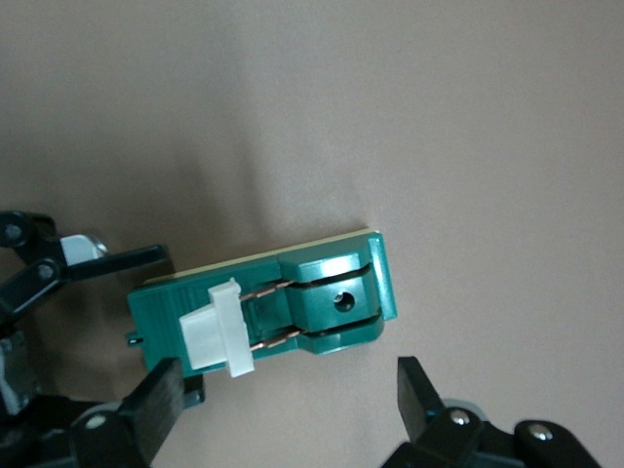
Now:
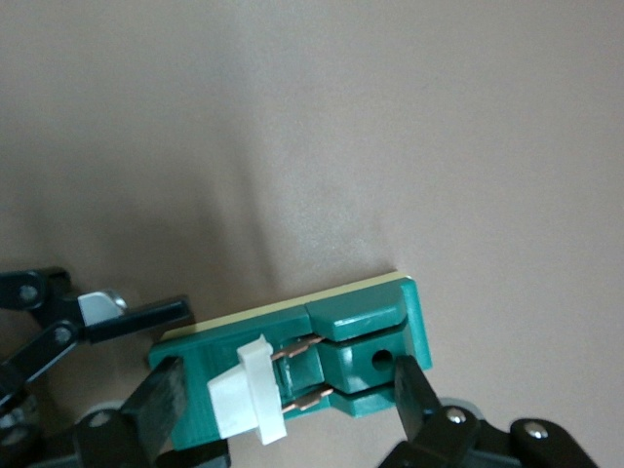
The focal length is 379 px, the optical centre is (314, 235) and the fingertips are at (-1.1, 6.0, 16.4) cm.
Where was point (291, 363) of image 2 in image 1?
[260, 305]
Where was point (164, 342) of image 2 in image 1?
[143, 286]
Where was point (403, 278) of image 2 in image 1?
[371, 232]
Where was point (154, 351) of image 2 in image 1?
[133, 292]
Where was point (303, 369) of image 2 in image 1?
[272, 311]
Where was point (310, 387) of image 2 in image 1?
[279, 330]
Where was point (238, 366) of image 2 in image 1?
[209, 304]
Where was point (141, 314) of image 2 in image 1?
[120, 256]
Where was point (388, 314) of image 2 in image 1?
[351, 258]
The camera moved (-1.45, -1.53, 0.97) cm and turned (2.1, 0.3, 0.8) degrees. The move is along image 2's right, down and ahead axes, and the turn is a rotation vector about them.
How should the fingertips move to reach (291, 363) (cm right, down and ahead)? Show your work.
Match in image 1: (260, 305)
Lens distortion: small
Corrected for the turn = (260, 305) rotated by (-2.1, -0.3, -0.8) degrees = (259, 320)
Shift in y = 320 - 363 = -43 px
Pixels from centre = 320 - 235 = 85 px
Depth = (focal length * move down - pixels from centre * move ahead) / shift = (379 * (-1.53) - 85 * 0.97) / (-43) = (-579.87 - 82.45) / (-43) = -662.32 / (-43) = 15.4 cm
Right of the camera = (x - centre x) * depth / focal length = (291 - 314) * 15.4 / 379 = -0.9 cm
Down from the camera = (y - centre y) * depth / focal length = (363 - 235) * 15.4 / 379 = 5.2 cm
From the fingertips = (right, down, depth) - fingertips = (-0.9, 5.2, 15.4) - (-1.1, 6.0, 16.4) = (0.2, -0.8, -1.0) cm
Between the fingers? yes
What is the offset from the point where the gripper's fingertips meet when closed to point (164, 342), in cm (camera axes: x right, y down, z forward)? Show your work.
Match in image 1: (143, 286)
Lens distortion: small
Corrected for the turn = (143, 286) rotated by (-2.1, -0.3, -0.8) degrees = (140, 303)
Shift in y = 303 - 342 = -39 px
Pixels from centre = 303 - 235 = 68 px
Depth = (focal length * move down - pixels from centre * move ahead) / shift = (379 * (-1.53) - 68 * 0.97) / (-39) = (-579.87 - 65.96) / (-39) = -645.83 / (-39) = 16.6 cm
Right of the camera = (x - centre x) * depth / focal length = (164 - 314) * 16.6 / 379 = -6.6 cm
Down from the camera = (y - centre y) * depth / focal length = (342 - 235) * 16.6 / 379 = 4.7 cm
From the fingertips = (right, down, depth) - fingertips = (-6.6, 4.7, 16.6) - (-1.1, 6.0, 16.4) = (-5.5, -1.3, 0.2) cm
Between the fingers? no
